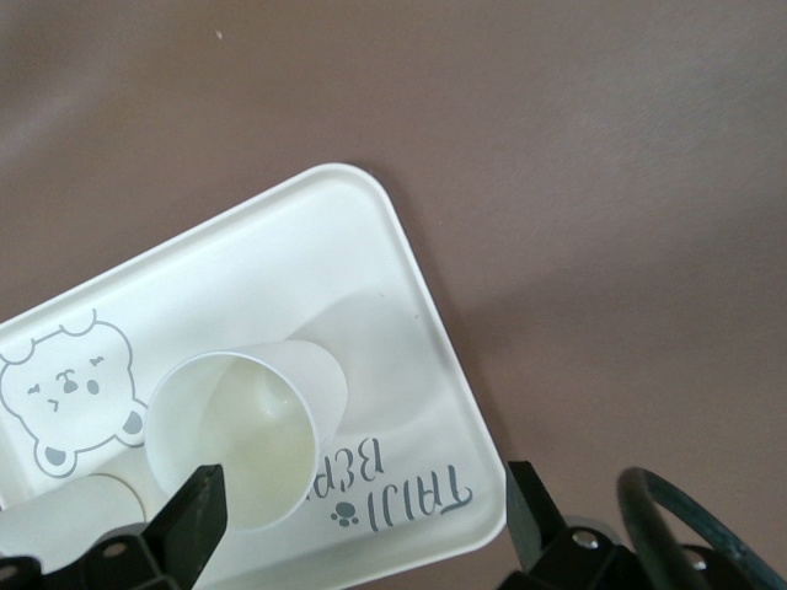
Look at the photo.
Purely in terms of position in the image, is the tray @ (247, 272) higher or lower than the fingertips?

higher

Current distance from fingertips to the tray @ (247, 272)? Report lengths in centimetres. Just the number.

15.1

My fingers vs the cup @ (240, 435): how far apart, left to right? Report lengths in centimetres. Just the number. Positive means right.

-6.9

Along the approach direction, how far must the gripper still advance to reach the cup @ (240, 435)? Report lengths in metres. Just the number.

0.079

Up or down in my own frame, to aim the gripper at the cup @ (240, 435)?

down

